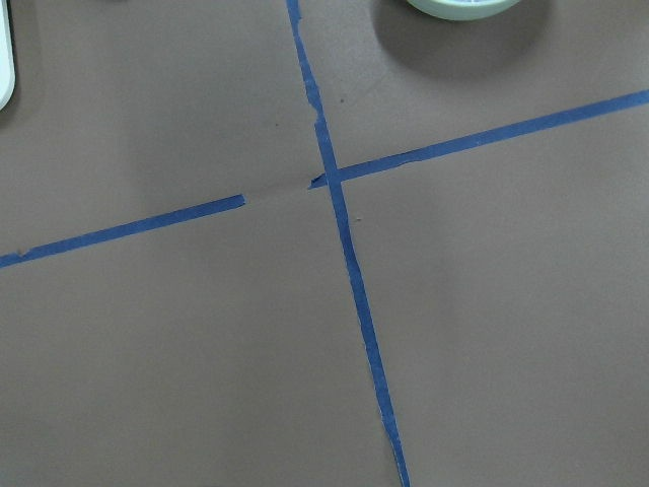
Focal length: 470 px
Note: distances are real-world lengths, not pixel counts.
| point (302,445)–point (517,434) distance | 0.16 m. |
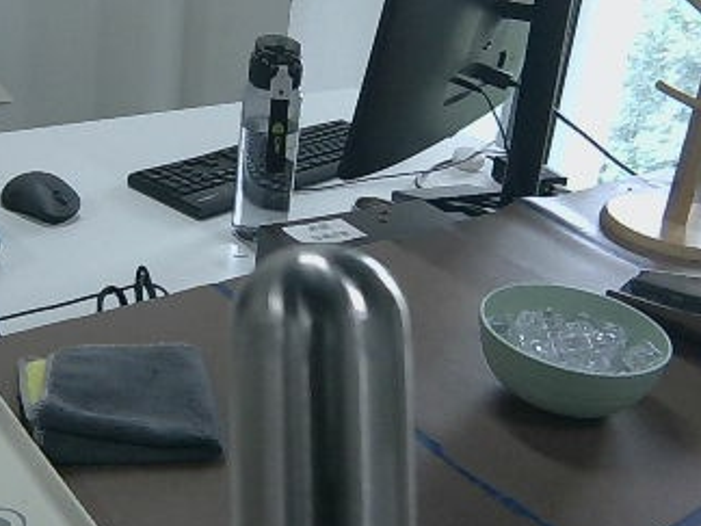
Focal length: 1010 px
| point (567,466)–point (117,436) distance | 0.29 m. |
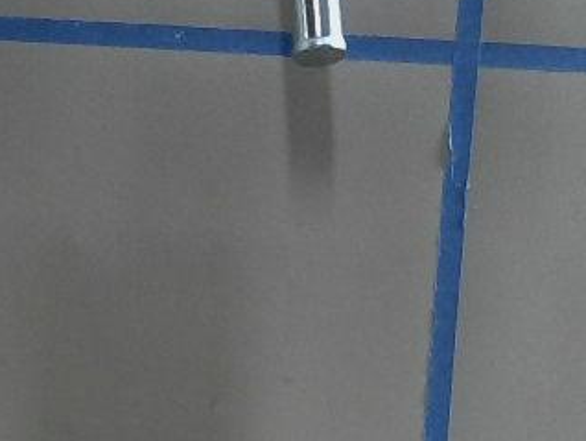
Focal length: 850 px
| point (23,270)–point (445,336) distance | 0.18 m. |
